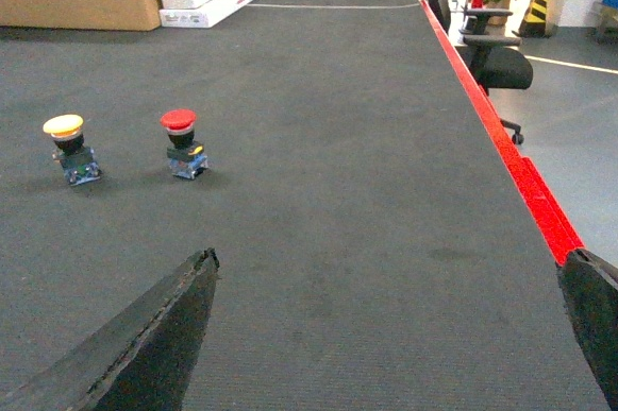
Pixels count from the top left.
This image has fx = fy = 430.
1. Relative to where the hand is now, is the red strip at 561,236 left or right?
Pretty sure it's right.
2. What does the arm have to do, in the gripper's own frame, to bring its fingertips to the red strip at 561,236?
Shift 209 mm to the right, 216 mm down and 274 mm forward.
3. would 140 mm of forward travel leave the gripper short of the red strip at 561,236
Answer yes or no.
yes
